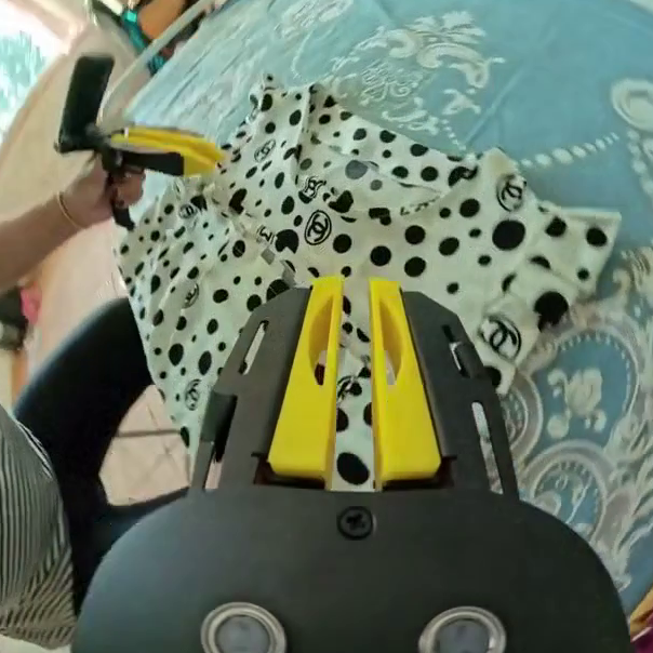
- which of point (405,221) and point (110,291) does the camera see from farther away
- Point (110,291).
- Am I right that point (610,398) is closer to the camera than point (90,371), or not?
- Yes.
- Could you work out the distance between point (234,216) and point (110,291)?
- 243.7 centimeters.
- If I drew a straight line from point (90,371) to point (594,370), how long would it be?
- 85.3 centimeters.
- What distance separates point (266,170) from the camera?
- 49.0 centimeters.
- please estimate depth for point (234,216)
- 49.6 centimeters.
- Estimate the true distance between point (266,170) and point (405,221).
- 28.7 centimeters.
